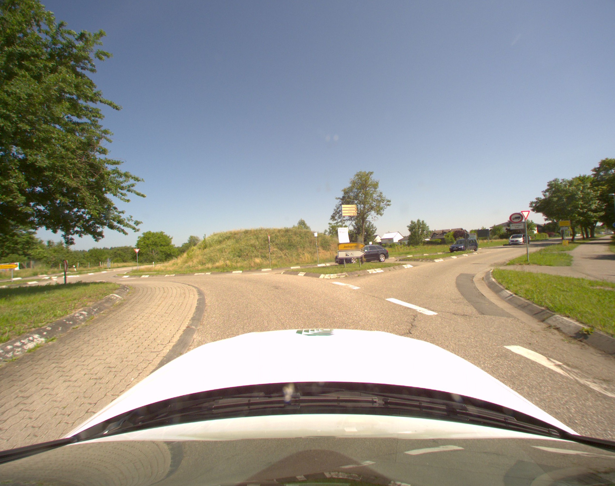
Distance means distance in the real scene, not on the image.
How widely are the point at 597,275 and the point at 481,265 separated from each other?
13.7 ft

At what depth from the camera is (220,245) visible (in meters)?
30.4

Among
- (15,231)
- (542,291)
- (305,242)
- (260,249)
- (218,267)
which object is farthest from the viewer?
(305,242)

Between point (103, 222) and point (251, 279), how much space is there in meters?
5.94

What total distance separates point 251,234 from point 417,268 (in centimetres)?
2303

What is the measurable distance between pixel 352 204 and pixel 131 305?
11404 mm

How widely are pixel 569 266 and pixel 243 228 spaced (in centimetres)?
3145

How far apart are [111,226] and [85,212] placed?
3.48 feet

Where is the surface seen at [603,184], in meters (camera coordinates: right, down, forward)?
(39.07, -7.48, 30.80)

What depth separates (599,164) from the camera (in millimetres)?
32127

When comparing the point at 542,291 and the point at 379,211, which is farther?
the point at 379,211

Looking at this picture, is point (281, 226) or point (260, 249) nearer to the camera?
point (260, 249)

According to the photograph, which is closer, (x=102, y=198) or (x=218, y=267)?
(x=102, y=198)

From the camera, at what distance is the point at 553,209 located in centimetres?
2989

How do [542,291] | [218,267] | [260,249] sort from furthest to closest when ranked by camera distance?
1. [260,249]
2. [218,267]
3. [542,291]

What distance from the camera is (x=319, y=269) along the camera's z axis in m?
12.1

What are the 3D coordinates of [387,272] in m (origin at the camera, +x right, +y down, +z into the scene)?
(3.62, 1.46, 11.01)

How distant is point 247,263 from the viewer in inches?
960

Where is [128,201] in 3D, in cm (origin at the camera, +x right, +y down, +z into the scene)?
(-764, -165, 962)

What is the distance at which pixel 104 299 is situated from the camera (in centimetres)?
544

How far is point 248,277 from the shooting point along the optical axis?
11.7 meters

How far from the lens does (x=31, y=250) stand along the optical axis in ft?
165

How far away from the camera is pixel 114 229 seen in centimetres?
878
